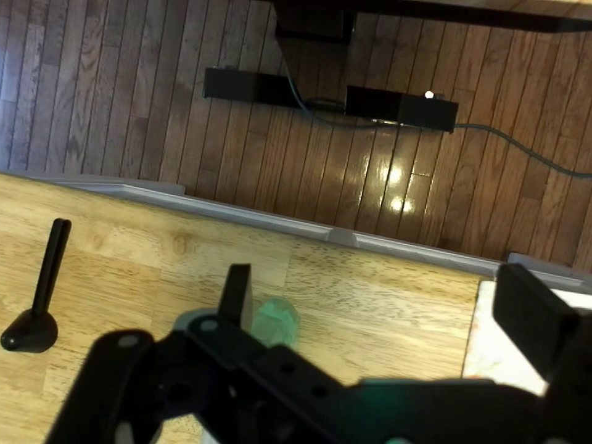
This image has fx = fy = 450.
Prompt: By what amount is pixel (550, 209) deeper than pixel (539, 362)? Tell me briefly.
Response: 107.6 cm, approximately.

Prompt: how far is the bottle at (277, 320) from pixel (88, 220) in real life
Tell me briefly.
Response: Close to 18.0 cm.

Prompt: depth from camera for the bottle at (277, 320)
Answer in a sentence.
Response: Its depth is about 29.6 cm.

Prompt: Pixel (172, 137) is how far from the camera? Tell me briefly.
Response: Maybe 128.2 cm.

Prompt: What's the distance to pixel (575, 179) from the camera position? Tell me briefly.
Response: Somewhere near 120.0 cm.

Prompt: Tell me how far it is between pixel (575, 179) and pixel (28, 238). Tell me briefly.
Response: ~127.1 cm

